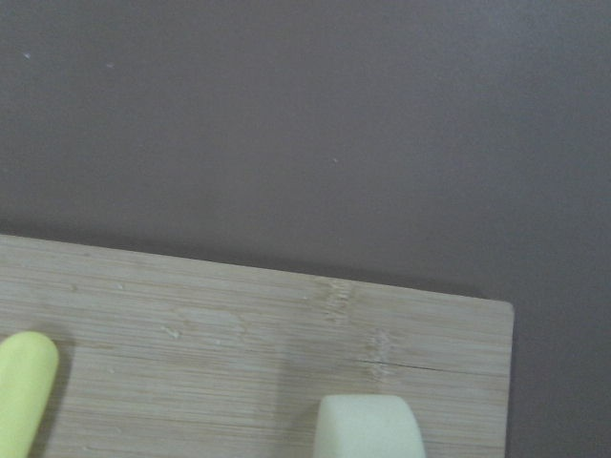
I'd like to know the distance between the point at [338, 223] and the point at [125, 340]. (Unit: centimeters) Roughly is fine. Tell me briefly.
Straight-line distance, the point at [338, 223] to the point at [125, 340]: 11 centimetres.

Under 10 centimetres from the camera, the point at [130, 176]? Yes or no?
no

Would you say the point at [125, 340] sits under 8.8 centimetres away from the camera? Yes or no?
no

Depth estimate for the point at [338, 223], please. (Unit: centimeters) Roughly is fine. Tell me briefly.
The point at [338, 223] is at a depth of 22 centimetres.

